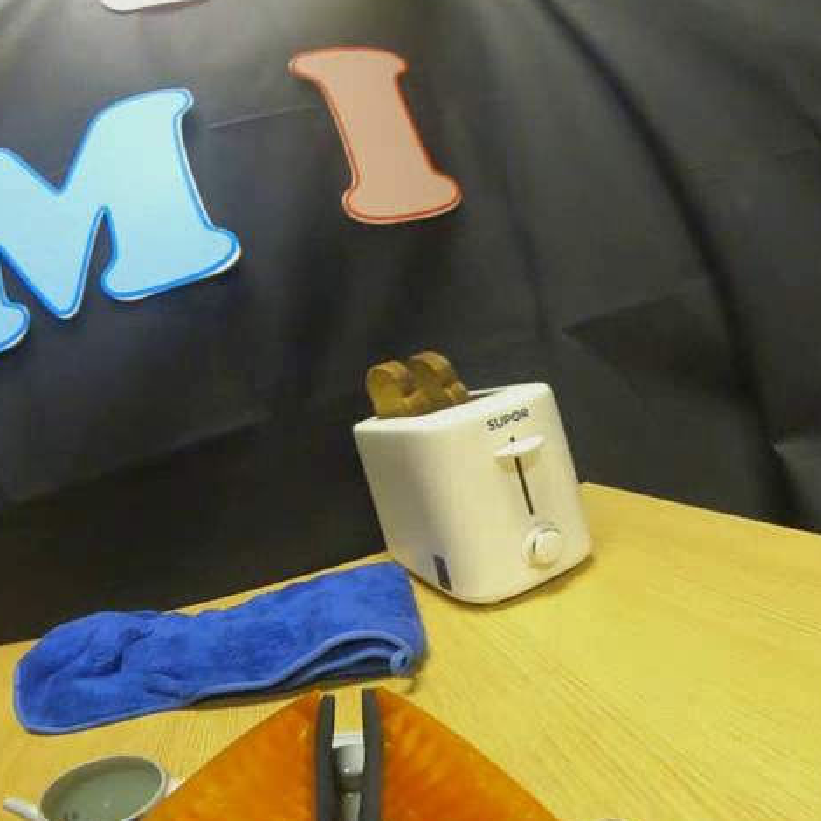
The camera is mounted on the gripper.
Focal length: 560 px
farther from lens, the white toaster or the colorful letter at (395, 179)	colorful letter
